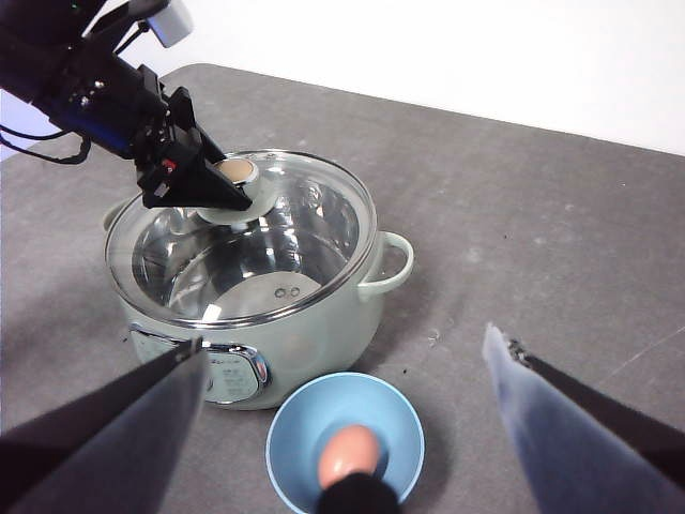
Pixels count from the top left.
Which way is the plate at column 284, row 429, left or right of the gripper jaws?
left
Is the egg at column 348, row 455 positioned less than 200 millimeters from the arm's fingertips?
no
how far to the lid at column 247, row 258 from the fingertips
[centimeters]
40.6 centimeters
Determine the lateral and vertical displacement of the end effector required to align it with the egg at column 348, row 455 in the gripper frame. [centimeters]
left: 0.2 centimeters and down: 21.0 centimeters
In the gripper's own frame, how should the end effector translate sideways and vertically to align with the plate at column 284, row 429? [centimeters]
left: 5.3 centimeters and down: 19.7 centimeters
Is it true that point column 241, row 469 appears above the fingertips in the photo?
no
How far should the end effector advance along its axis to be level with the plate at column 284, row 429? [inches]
7.7 inches
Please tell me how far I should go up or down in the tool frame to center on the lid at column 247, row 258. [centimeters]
down: 12.0 centimeters
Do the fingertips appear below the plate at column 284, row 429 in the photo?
no
